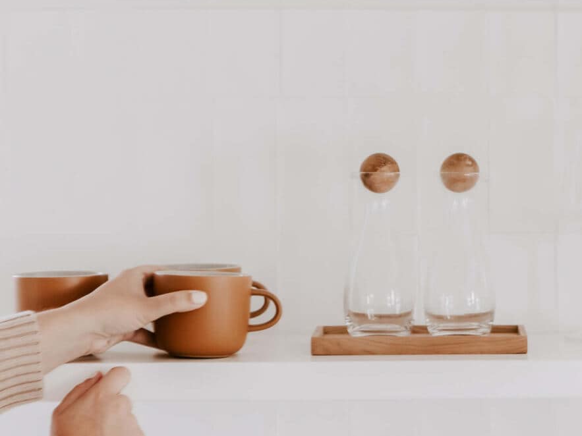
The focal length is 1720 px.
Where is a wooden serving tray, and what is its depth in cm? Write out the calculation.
Position in the image: (418, 343)
Endpoints: (310, 343), (526, 341)
Size in the image = √((526 − 310)² + (343 − 341)²) = 216 px
Physical size ≈ 20.7 cm
Distance from the camera = focal length × physical size ÷ size in the image = 1720 × 20.7 ÷ 216 = 164.8 cm
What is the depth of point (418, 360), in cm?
162.9
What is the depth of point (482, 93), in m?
1.800
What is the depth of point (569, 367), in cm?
162.1
